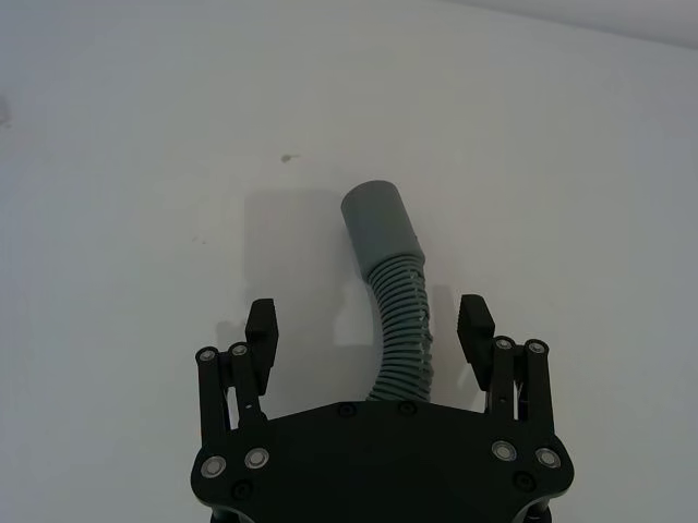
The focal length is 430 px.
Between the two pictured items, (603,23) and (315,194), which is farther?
(603,23)

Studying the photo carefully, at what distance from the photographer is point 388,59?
26.2cm

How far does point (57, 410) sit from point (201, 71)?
197mm

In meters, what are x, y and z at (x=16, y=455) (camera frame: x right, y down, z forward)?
(-0.133, 0.077, 0.169)

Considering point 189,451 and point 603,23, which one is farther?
point 603,23

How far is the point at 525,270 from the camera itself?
0.665 feet

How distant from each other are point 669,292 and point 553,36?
0.176 m

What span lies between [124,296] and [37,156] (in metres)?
0.104

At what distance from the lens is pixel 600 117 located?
243mm

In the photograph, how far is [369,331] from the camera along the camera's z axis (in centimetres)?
19.1

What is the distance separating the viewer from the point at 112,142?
0.770 feet

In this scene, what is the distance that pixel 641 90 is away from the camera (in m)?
0.252

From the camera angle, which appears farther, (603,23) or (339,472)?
(603,23)

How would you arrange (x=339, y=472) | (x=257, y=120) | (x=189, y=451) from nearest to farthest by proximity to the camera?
(x=339, y=472) → (x=189, y=451) → (x=257, y=120)

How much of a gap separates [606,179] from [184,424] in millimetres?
237

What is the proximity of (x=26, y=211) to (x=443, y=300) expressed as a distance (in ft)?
0.698

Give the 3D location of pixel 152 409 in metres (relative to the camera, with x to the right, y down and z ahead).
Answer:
(-0.082, 0.061, 0.176)

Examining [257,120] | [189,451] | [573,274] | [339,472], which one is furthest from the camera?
[257,120]

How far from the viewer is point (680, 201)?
22.0 centimetres

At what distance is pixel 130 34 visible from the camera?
270 millimetres

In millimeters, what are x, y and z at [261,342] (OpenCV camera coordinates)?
(-33, 30, 157)

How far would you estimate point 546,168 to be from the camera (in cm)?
22.9

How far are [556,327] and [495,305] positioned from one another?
1.10 inches
